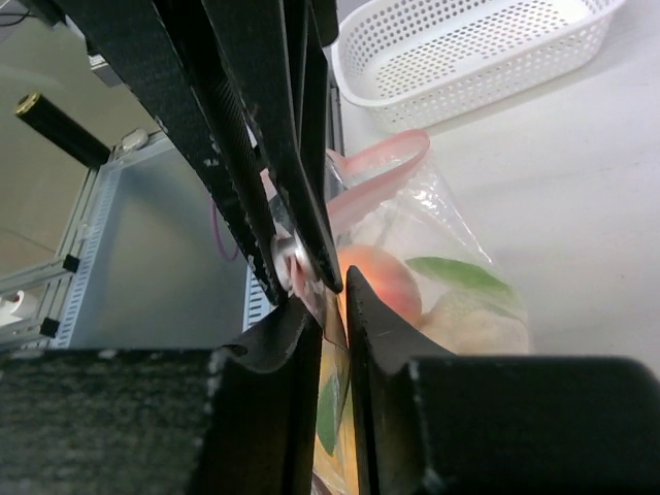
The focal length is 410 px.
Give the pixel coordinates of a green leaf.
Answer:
(463, 274)

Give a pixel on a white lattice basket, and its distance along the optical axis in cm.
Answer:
(469,50), 60.1 cm

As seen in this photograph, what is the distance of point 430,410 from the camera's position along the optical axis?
0.112 feet

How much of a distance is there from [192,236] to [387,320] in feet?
1.997

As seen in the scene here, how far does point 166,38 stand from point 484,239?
42.3 cm

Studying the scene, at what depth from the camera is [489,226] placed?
0.458 meters

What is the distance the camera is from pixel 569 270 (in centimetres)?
40.2

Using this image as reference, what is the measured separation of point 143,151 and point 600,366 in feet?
3.089

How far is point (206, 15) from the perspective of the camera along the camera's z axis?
0.285ft

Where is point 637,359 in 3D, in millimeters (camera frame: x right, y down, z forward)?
(263, 95, 346)

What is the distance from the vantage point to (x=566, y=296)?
392 millimetres

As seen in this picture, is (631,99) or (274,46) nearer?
(274,46)

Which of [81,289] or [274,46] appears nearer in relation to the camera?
[274,46]

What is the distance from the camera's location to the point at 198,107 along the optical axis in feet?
0.291

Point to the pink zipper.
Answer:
(385, 166)

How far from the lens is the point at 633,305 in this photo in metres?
0.366

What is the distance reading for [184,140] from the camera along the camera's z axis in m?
0.092

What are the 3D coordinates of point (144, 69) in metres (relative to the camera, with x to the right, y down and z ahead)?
(-0.040, -0.038, 0.085)

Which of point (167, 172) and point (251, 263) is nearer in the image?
point (251, 263)

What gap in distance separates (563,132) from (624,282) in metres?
0.196
